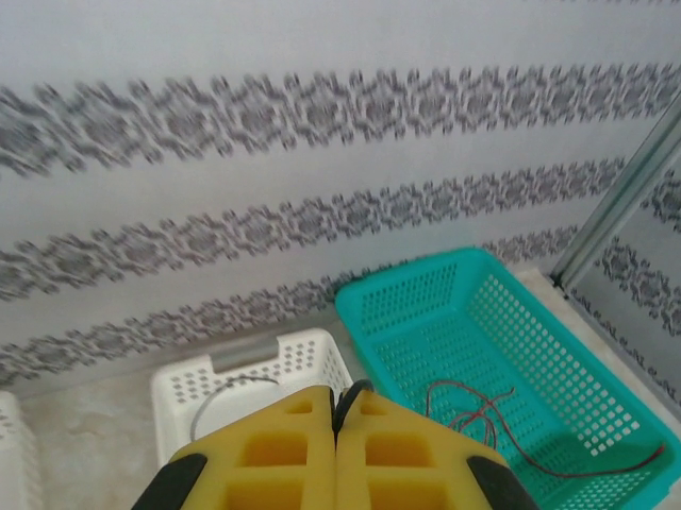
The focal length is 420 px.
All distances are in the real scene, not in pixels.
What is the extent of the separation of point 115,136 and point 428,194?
345 mm

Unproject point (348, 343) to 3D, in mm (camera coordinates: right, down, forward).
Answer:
(22, 122, 602)

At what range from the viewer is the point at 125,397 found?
0.512 metres

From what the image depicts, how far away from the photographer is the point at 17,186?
12.85 inches

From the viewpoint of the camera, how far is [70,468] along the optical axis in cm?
45.2

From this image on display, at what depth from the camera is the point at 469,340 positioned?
2.060 feet

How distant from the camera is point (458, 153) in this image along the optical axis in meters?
0.483

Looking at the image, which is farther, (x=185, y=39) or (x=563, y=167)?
(x=563, y=167)

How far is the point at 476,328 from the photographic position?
0.642 metres

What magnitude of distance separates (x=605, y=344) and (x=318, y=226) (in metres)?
0.517

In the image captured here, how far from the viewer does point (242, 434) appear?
71 millimetres

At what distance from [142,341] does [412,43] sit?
17.40 inches

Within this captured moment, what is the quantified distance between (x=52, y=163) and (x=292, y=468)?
1.163 feet

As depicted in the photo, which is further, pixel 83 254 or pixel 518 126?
pixel 518 126

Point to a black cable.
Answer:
[351, 398]

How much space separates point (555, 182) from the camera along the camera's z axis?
23.40 inches

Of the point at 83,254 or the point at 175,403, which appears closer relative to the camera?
the point at 83,254

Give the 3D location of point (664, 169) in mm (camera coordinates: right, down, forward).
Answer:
(482, -130, 603)
